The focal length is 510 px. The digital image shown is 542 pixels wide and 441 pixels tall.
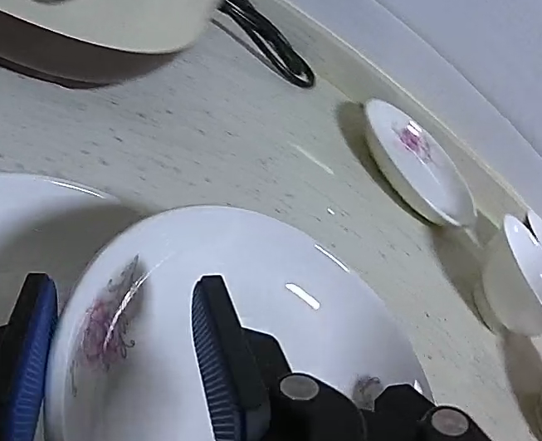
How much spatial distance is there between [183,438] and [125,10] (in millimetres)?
164

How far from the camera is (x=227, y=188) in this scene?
0.274m

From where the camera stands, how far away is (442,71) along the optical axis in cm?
48.1

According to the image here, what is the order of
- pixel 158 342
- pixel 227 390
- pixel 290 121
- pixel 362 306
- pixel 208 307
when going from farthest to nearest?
pixel 290 121 → pixel 362 306 → pixel 158 342 → pixel 208 307 → pixel 227 390

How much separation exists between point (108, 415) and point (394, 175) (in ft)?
1.072

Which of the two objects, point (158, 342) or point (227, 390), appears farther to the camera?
point (158, 342)

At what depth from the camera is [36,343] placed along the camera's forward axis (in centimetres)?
9.1

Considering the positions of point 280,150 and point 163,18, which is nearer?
point 163,18

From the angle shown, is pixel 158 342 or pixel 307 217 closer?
pixel 158 342

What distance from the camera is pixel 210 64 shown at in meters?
0.357

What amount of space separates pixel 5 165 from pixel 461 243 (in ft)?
1.290

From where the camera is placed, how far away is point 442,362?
0.307 meters

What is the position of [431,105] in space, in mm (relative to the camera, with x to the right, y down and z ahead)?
(170, -111, 502)

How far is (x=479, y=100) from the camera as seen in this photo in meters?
0.497

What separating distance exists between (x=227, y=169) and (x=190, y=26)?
0.276 feet

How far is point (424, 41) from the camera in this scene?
463mm

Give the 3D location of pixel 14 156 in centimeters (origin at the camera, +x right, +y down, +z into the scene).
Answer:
(-10.4, -2.5, 18.9)

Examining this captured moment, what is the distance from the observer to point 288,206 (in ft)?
0.989

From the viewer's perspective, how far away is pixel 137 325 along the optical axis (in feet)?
0.440

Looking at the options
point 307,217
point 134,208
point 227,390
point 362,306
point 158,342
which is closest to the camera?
point 227,390

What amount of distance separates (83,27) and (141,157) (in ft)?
0.239

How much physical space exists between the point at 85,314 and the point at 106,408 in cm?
2.6

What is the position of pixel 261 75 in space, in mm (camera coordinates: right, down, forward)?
(-5, -115, 399)
